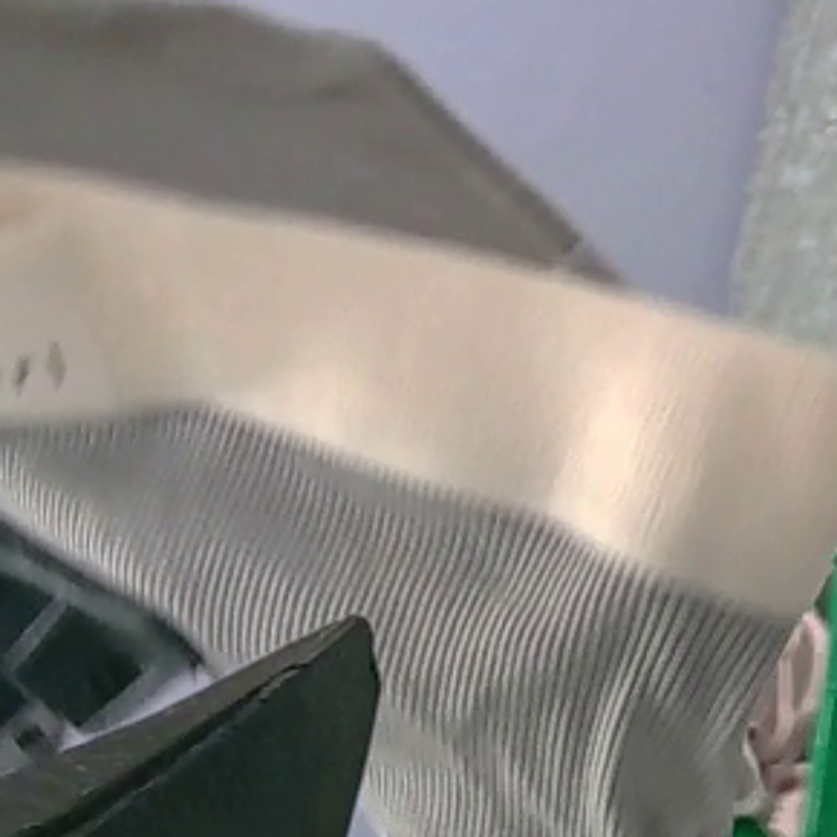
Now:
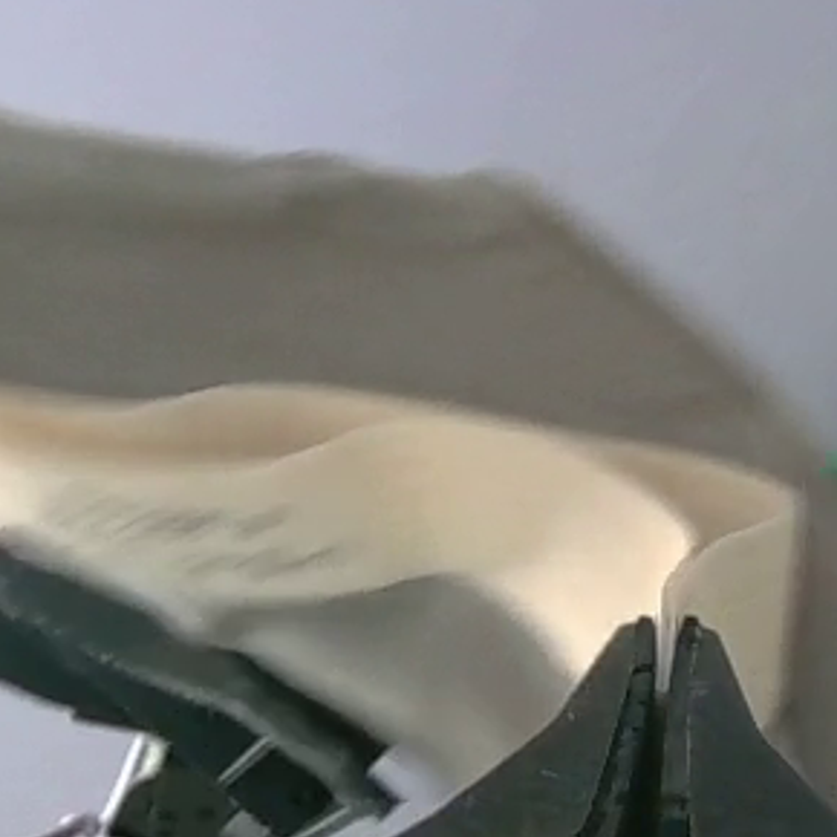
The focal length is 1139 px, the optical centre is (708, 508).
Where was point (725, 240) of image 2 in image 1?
[567, 183]
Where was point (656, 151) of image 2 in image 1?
[495, 87]
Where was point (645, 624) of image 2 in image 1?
moved
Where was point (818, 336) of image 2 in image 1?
[661, 285]
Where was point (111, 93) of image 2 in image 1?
out of view
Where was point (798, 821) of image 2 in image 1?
on the gripper
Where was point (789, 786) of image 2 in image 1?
on the gripper
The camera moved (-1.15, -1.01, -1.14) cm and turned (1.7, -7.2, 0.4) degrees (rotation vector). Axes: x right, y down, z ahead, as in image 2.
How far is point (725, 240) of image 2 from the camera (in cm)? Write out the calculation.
Match in image 1: (567, 183)
Lens distortion: small
With the camera's turn undone = (567, 183) rotated by (-1.7, 7.2, -0.4) degrees = (709, 222)
Shift in y = 222 - 240 = -18 px
Pixels from centre = 222 - 508 = -286 px
Depth = (focal length * move down - pixels from centre * move ahead) / shift = (1139 * (-1.01) - (-286) * (-1.14)) / (-18) = (-1150.39 - 326.04) / (-18) = -1476.43 / (-18) = 82.0 cm
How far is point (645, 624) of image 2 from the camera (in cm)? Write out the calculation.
Match in image 1: it moved, so can't triangulate
Depth ~ 14.3 cm
